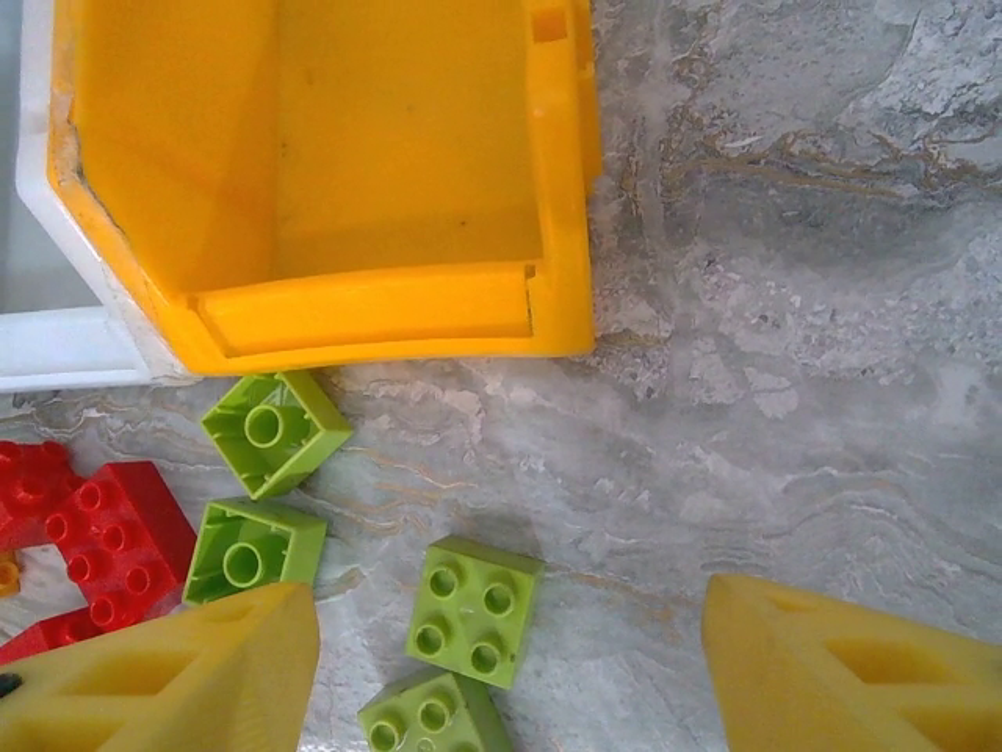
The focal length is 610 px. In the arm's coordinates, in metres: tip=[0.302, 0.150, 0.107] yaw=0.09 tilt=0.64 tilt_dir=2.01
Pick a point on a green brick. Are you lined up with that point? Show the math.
Green brick: pixel (475, 602)
Spot straight below the gripper: (584, 540)
Error right in the picture ≈ -0.028 m
Error up in the picture ≈ -0.015 m
Picture right, in the arm's axes = (cos(yaw), sin(yaw)) = (cos(0.09), sin(0.09)) = (0.996, 0.090)
Picture up, in the arm's axes = (-sin(yaw), cos(yaw)) = (-0.090, 0.996)
Move = error right * picture right + error up * picture up = -0.028 * (0.996, 0.090) + (-0.015) * (-0.090, 0.996) = (-0.027, -0.017) m
New position = tip + move = (0.302, 0.150) + (-0.027, -0.017) = (0.275, 0.133) m
Distance to move = sqrt((-0.027)^2 + (-0.017)^2) = 0.032 m
Lined up (within 0.02 m)? 0.032 >= 0.02, so no
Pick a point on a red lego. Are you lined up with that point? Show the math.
Red lego: pixel (122, 536)
Spot straight below the gripper: (584, 540)
Error right in the picture ≈ -0.141 m
Error up in the picture ≈ 0.003 m
Picture right, in the arm's axes = (cos(yaw), sin(yaw)) = (cos(0.09), sin(0.09)) = (0.996, 0.090)
Picture up, in the arm's axes = (-sin(yaw), cos(yaw)) = (-0.090, 0.996)
Move = error right * picture right + error up * picture up = -0.141 * (0.996, 0.090) + 0.003 * (-0.090, 0.996) = (-0.141, -0.010) m
New position = tip + move = (0.302, 0.150) + (-0.141, -0.010) = (0.161, 0.140) m
Distance to move = sqrt((-0.141)^2 + (-0.010)^2) = 0.141 m
Lined up (within 0.02 m)? 0.141 >= 0.02, so no
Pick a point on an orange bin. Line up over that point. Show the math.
Orange bin: pixel (315, 180)
Spot straight below the gripper: (584, 540)
Error right in the picture ≈ -0.087 m
Error up in the picture ≈ 0.120 m
Picture right, in the arm's axes = (cos(yaw), sin(yaw)) = (cos(0.09), sin(0.09)) = (0.996, 0.090)
Picture up, in the arm's axes = (-sin(yaw), cos(yaw)) = (-0.090, 0.996)
Move = error right * picture right + error up * picture up = -0.087 * (0.996, 0.090) + 0.120 * (-0.090, 0.996) = (-0.097, 0.112) m
New position = tip + move = (0.302, 0.150) + (-0.097, 0.112) = (0.205, 0.262) m
Distance to move = sqrt((-0.097)^2 + 0.112^2) = 0.148 m
Lined up already (within 0.02 m)? 0.148 >= 0.02, so no
